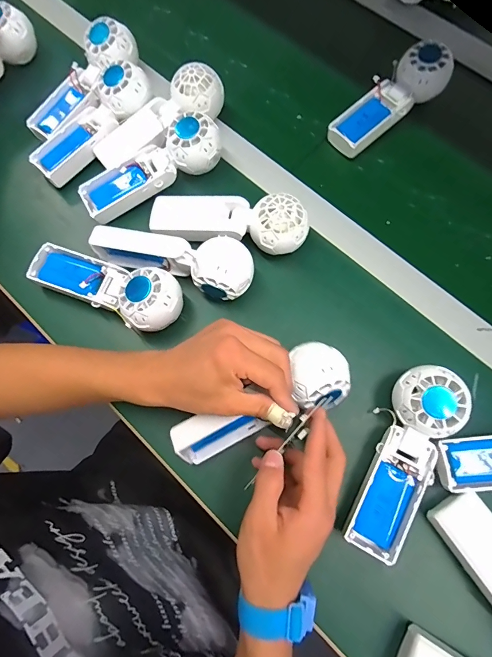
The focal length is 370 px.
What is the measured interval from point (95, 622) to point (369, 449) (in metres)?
0.262

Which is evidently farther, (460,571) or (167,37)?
(167,37)

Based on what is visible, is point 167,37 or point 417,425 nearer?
point 417,425

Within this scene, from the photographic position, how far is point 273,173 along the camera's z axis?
1.455 feet

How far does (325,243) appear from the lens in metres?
0.412

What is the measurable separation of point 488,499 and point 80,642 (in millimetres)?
376

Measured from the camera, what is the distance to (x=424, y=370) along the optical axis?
1.104 ft

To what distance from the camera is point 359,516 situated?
1.090ft

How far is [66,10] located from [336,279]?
26.39 inches

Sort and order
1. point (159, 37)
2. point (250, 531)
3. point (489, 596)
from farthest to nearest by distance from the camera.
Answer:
point (159, 37) > point (489, 596) > point (250, 531)

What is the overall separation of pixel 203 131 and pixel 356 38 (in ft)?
1.250

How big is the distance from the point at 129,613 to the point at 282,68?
0.656m

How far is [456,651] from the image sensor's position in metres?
0.328

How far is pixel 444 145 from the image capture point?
0.473 metres

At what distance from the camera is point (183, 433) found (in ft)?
1.099

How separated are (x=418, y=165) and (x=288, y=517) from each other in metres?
0.436

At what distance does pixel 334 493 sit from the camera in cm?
30.0

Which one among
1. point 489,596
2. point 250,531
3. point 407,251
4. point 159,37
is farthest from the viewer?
point 159,37

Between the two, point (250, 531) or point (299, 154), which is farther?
point (299, 154)

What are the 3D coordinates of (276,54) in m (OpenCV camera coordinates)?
(0.045, -0.404, 0.549)

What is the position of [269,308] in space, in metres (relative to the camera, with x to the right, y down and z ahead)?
(0.028, -0.023, 0.429)

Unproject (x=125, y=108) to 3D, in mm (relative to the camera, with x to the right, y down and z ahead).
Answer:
(-145, -266, 448)

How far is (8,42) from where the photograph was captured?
47.3 cm
